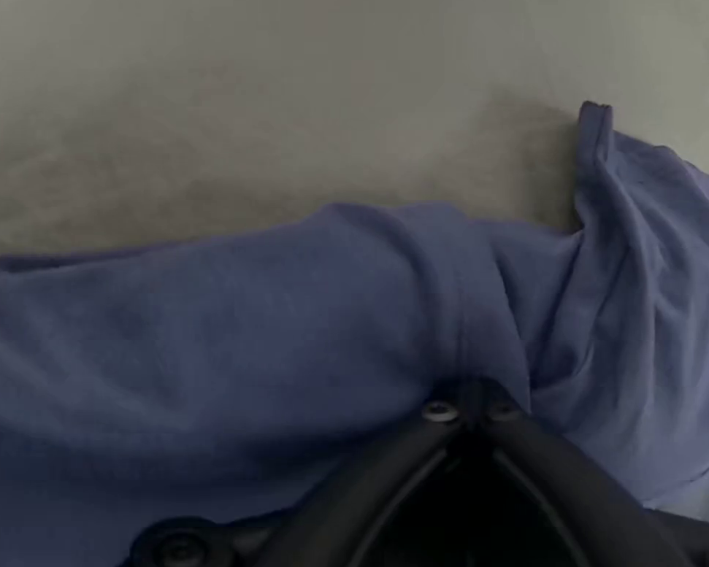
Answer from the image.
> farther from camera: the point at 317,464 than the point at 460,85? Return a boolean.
false
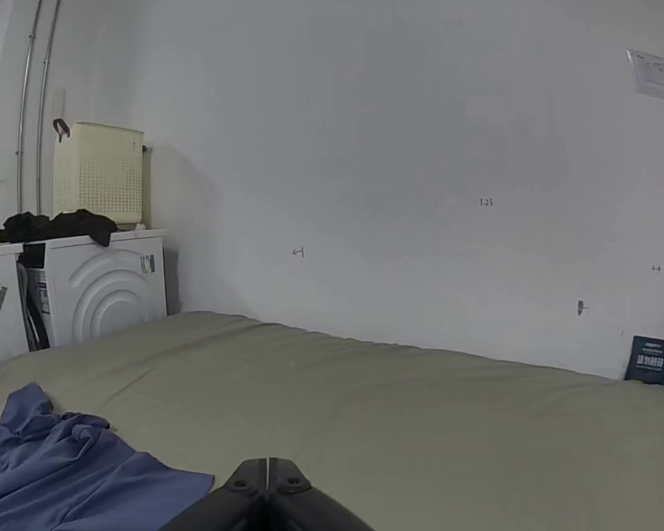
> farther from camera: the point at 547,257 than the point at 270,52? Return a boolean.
false
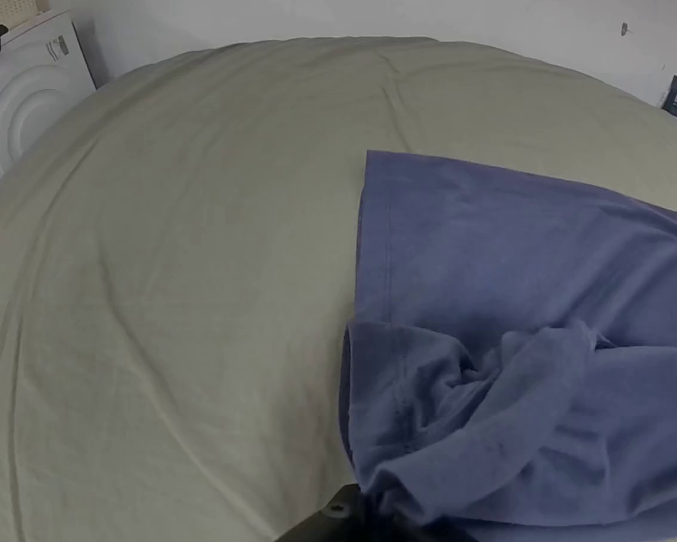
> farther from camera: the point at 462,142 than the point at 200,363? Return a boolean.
true
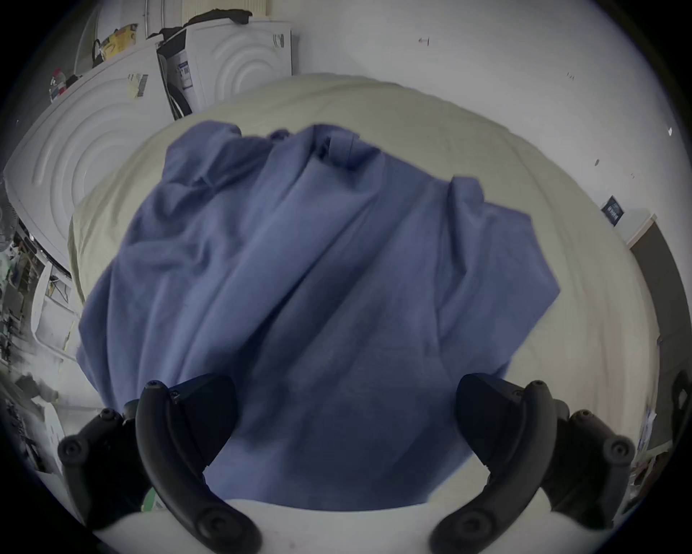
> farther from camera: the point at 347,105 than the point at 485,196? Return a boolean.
true
